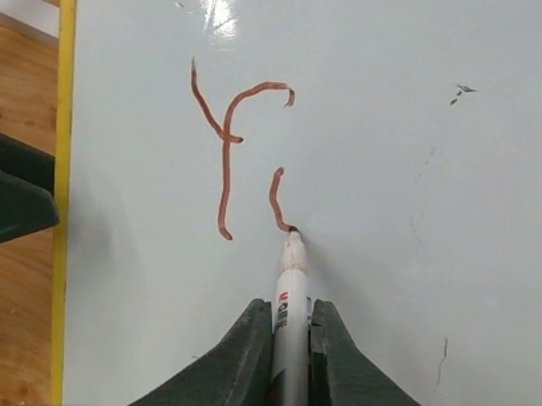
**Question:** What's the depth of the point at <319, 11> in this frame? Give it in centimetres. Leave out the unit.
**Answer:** 17.5

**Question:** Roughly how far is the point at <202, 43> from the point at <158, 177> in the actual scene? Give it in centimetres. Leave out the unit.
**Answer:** 4.9

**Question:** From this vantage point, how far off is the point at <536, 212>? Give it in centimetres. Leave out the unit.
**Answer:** 16.7

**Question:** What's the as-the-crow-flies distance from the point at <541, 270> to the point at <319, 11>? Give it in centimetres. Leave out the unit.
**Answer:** 10.5

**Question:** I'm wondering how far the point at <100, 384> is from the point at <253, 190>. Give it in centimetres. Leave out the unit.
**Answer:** 11.5

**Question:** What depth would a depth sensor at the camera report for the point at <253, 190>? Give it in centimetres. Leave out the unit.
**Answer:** 19.6

